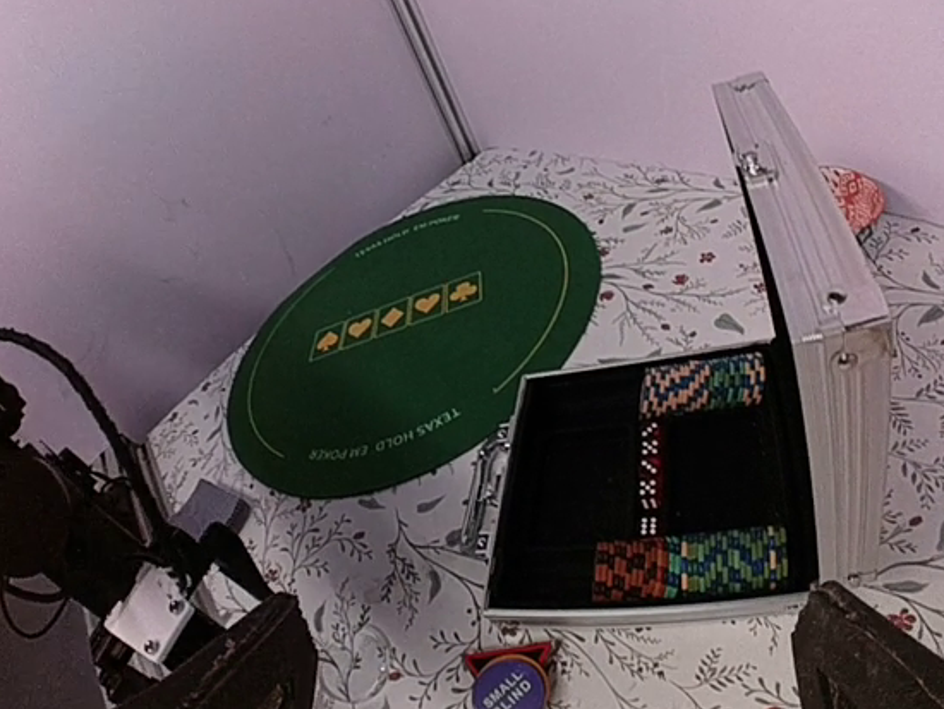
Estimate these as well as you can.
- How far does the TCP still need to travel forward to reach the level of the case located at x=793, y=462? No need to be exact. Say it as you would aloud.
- Eight inches.
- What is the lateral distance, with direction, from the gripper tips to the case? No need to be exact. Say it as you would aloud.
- Right six inches.
